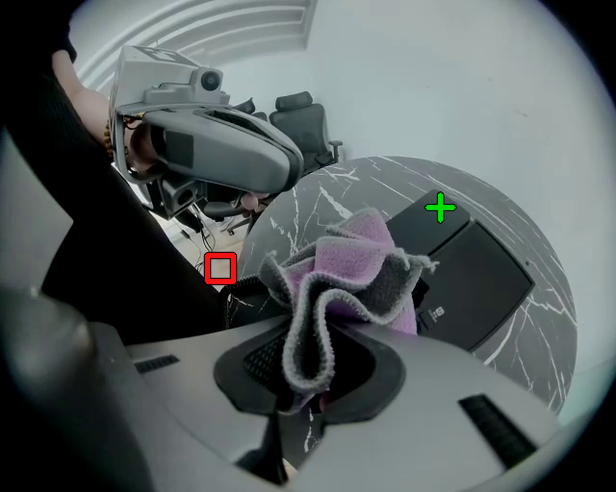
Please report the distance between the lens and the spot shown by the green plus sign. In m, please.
0.102 m.
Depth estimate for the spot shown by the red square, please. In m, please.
1.216 m.
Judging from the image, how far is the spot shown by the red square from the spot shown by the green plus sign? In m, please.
1.494 m.
